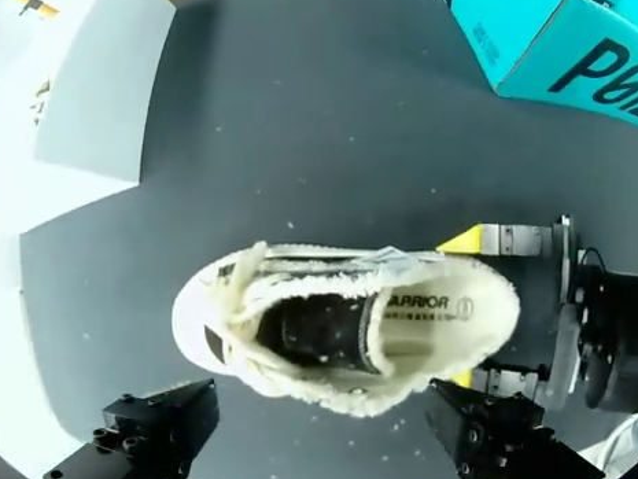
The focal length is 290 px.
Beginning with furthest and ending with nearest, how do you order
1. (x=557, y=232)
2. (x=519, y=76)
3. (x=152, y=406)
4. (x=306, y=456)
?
(x=306, y=456) → (x=519, y=76) → (x=557, y=232) → (x=152, y=406)

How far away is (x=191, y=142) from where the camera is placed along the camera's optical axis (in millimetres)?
262

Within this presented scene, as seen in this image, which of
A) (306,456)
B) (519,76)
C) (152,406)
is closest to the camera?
(152,406)

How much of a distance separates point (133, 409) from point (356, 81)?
0.276 metres

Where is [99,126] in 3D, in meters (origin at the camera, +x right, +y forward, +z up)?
(-0.208, 0.205, 0.119)

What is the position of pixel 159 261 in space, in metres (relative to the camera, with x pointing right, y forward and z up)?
(-0.160, 0.261, -0.017)

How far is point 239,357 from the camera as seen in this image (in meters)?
0.158

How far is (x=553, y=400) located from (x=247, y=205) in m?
0.283

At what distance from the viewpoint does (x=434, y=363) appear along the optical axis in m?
0.170

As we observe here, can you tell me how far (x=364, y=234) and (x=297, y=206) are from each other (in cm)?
6.0

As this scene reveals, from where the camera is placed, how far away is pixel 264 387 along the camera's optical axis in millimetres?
150

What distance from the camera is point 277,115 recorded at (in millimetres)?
248

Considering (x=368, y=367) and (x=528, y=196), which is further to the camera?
(x=528, y=196)

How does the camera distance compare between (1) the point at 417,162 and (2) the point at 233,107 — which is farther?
(2) the point at 233,107

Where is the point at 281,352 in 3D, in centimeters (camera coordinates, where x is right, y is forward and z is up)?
(-2.4, 17.5, -7.2)

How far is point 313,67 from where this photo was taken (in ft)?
0.804

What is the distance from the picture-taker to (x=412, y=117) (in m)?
0.228

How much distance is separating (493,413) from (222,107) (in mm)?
304

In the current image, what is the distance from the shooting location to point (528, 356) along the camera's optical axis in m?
0.198

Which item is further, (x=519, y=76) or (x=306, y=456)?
(x=306, y=456)

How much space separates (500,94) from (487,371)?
24.4 centimetres

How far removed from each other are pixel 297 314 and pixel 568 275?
0.179 m

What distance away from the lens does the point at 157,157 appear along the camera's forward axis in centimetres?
26.8
